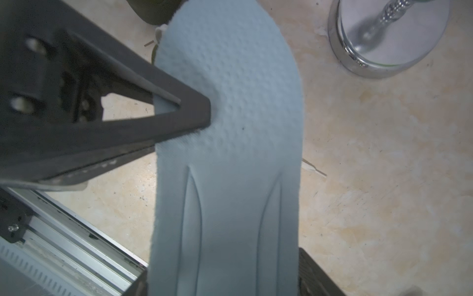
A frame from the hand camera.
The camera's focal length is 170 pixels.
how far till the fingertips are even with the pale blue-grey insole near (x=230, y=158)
6 mm
